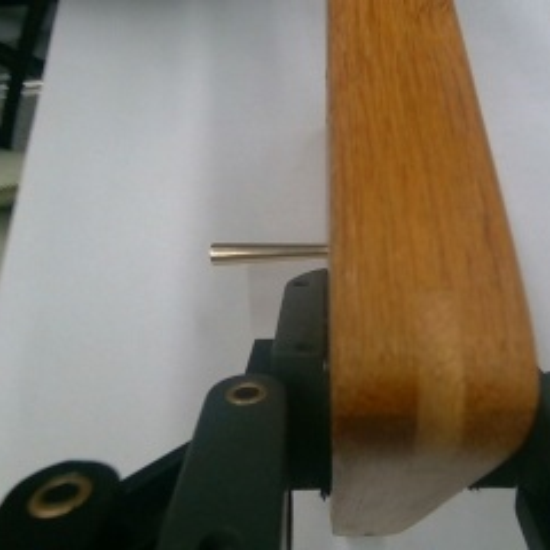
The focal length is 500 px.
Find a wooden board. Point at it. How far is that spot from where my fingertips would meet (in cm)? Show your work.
Where the fingertips would meet: at (375, 303), depth ≈ 11.2 cm
Wooden board: at (431, 356), depth ≈ 6.1 cm
Ahead = object depth - fingertip depth = 6.1 - 11.2 = -5.1 cm
Right of the fingertips ≈ 0.3 cm
Down from the fingertips ≈ 0.3 cm
Distance = √(ahead² + right² + down²) = √((-5.1)² + 0.3² + 0.3²) = 5.1 cm
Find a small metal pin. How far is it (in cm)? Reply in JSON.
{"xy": [228, 253], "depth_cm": 20.0}
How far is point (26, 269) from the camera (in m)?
0.202
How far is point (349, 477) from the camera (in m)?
0.073
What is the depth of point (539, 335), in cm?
17.9
